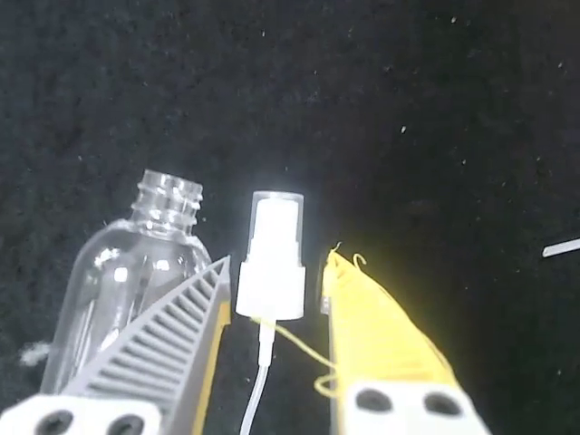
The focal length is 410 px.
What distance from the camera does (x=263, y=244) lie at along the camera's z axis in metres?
0.123

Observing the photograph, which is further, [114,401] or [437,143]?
[437,143]

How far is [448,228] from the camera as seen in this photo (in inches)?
6.25

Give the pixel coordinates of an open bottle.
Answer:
(127, 271)

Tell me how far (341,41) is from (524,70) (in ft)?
0.239

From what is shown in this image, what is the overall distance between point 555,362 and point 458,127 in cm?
9.9

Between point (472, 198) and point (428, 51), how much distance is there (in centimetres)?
5.9

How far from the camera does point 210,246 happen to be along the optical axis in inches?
6.00

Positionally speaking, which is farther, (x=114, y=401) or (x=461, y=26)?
(x=461, y=26)

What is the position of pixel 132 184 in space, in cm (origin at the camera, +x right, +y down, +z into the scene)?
(-5.3, -1.0, 15.0)

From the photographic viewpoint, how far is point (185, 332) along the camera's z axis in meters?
0.098

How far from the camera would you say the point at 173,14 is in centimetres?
15.2

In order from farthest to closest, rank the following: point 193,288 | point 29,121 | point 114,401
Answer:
point 29,121 → point 193,288 → point 114,401

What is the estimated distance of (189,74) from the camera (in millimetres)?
152

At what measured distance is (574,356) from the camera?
162 millimetres

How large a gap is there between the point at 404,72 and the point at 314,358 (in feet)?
0.370

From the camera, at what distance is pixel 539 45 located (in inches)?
6.35

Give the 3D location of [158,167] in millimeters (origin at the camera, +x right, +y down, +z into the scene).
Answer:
(-44, -16, 150)
